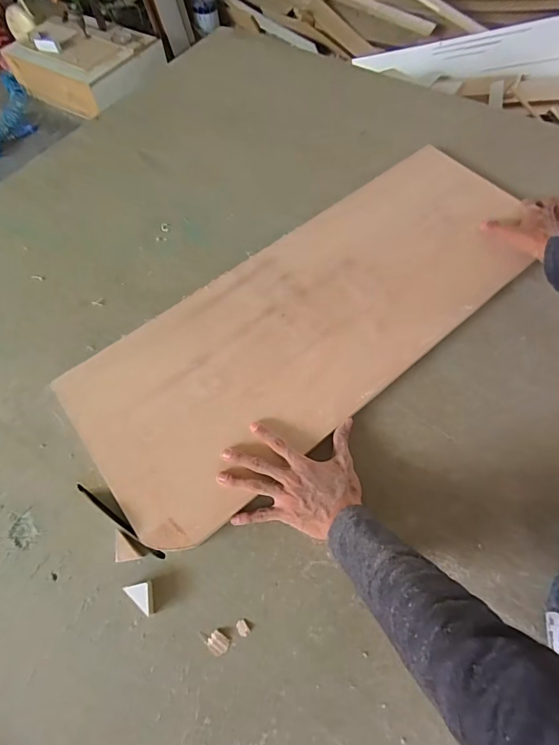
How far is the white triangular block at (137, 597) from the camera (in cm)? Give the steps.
Edge pixels: (147, 580), (147, 617)
Actual size ≈ 4.4 cm
Size in pixels = 617 − 580 = 37 px
Focal length ≈ 390 px
Distance = focal length × actual size ÷ size in pixels = 390 × 4.4 ÷ 37 = 46.4 cm
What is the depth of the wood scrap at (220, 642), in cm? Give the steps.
Edge pixels: (209, 635), (228, 650)
Actual size ≈ 2.8 cm
Size in pixels = √((228 − 209)² + (650 − 635)²) = 24 px
Distance = focal length × actual size ÷ size in pixels = 390 × 2.8 ÷ 24 = 45.5 cm
